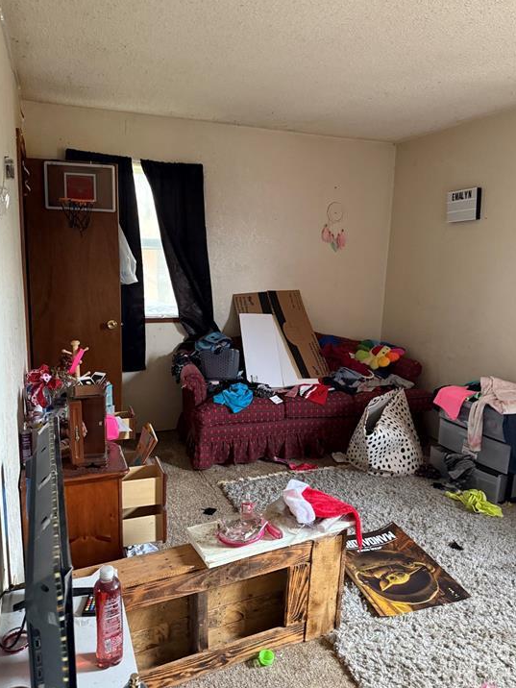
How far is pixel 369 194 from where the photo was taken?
4607 mm

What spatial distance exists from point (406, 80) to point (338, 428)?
2318 millimetres

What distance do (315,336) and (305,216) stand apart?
1.05 m

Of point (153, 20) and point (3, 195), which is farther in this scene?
point (153, 20)

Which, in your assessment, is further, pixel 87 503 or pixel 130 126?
pixel 130 126

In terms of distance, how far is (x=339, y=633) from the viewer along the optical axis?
2007mm

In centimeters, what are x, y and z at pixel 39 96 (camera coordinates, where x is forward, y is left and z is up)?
(340, 145, 164)

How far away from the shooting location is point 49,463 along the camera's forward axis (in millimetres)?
1093

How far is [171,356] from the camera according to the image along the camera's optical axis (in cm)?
420

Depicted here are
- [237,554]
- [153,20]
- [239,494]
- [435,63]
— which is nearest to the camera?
[237,554]

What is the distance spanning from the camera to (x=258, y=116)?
3810 mm

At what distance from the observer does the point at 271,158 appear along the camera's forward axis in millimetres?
4252

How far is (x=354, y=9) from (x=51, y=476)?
2.07 metres

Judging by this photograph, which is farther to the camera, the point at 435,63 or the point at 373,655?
the point at 435,63

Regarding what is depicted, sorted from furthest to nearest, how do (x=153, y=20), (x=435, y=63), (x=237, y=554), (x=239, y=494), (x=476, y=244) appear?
(x=476, y=244) → (x=239, y=494) → (x=435, y=63) → (x=153, y=20) → (x=237, y=554)

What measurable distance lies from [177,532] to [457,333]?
8.47 ft

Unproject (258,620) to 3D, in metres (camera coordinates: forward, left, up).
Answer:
(1.95, 0.00, -1.07)

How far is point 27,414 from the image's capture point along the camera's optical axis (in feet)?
7.30

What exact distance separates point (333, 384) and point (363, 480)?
2.77ft

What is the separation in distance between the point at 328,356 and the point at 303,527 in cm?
262

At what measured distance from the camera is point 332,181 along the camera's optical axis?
14.7 ft

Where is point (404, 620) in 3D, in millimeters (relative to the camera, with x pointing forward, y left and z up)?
(2117, -611, -1156)

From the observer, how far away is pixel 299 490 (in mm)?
1967
